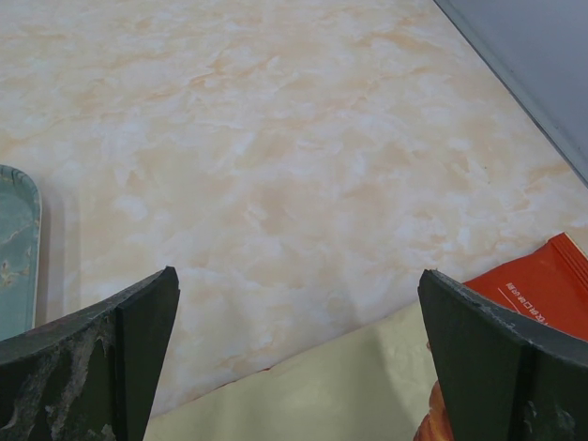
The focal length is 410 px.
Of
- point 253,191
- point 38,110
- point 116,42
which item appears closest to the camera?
point 253,191

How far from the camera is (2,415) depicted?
63 mm

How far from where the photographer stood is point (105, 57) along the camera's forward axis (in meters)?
0.350

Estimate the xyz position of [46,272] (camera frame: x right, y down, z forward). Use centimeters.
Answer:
(-14.2, 3.0, 23.7)

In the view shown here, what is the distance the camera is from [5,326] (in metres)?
0.214

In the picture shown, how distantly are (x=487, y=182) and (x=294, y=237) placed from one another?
13.7cm

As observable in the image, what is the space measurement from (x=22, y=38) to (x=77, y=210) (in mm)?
214

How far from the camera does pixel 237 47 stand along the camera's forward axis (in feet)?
1.167

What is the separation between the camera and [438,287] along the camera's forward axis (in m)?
0.128

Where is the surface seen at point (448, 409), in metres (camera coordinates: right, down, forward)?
(0.047, 0.057, 0.119)

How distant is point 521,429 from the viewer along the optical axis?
3.10 inches

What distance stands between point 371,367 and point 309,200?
114mm

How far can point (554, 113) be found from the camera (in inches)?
13.21

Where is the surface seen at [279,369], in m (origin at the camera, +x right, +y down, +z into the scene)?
(-0.007, 0.071, 0.193)

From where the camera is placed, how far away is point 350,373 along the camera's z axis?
0.187 metres

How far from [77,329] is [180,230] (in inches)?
6.48

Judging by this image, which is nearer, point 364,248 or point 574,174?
point 364,248

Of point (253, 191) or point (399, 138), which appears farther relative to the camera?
point (399, 138)

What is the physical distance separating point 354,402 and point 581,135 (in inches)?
11.52

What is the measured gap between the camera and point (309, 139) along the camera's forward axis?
11.53 inches

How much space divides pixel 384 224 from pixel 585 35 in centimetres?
23.1

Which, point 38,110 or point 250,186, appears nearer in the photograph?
point 250,186

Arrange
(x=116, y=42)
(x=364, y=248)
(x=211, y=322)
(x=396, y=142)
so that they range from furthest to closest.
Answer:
1. (x=116, y=42)
2. (x=396, y=142)
3. (x=364, y=248)
4. (x=211, y=322)
